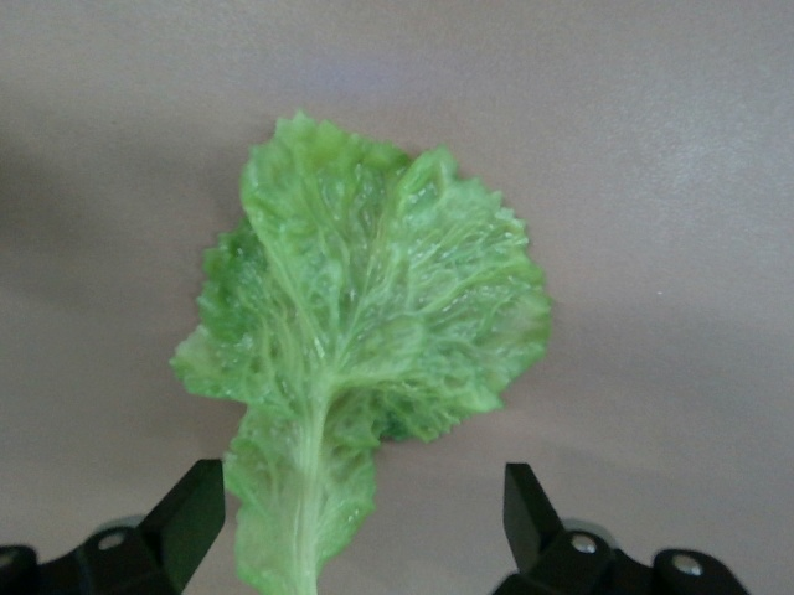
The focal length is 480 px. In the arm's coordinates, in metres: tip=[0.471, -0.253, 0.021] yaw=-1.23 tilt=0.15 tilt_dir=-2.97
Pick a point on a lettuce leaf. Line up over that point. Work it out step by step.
Lettuce leaf: at (374, 303)
Where the gripper would land: (370, 455)
Gap right in the image ≈ 0.003 m
Gap up in the image ≈ 0.060 m
Image right, in the arm's axes = (cos(yaw), sin(yaw)) = (cos(-1.23), sin(-1.23)) = (0.334, -0.942)
Image up, in the arm's axes = (-sin(yaw), cos(yaw)) = (0.942, 0.334)
Move = gap right · image right + gap up · image up = 0.003 · (0.334, -0.942) + 0.060 · (0.942, 0.334) = (0.058, 0.017) m
New position = tip + move = (0.471, -0.253) + (0.058, 0.017) = (0.529, -0.236) m
Length of the move = √(0.058² + 0.017²) = 0.060 m
Lined up before moving (within 0.02 m)? 0.060 ≥ 0.02, so no
